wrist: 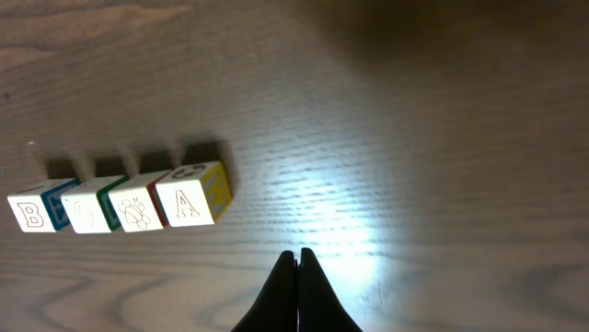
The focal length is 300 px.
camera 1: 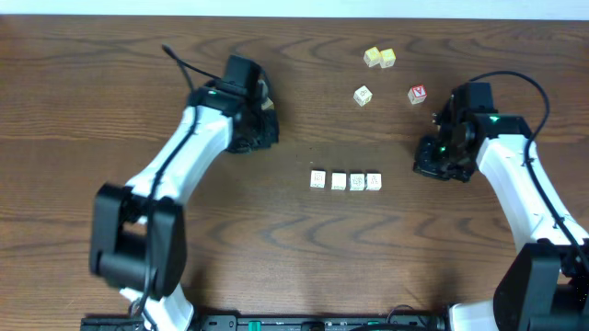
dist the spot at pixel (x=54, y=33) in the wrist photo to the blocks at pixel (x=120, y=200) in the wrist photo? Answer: About 11.4 cm apart.
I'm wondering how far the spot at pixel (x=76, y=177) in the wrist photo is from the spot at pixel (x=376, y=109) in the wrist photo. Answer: That's roughly 22.3 cm.
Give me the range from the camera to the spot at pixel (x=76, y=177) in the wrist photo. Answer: I'd say 22.6 cm.
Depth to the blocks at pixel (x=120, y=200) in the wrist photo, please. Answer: Around 18.4 cm.
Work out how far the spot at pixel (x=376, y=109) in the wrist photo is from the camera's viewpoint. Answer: Maybe 16.1 cm.
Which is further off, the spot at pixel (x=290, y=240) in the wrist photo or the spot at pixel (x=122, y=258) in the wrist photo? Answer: Looks like the spot at pixel (x=122, y=258) in the wrist photo.
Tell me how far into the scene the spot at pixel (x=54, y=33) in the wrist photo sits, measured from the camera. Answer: 18.7 cm or so.
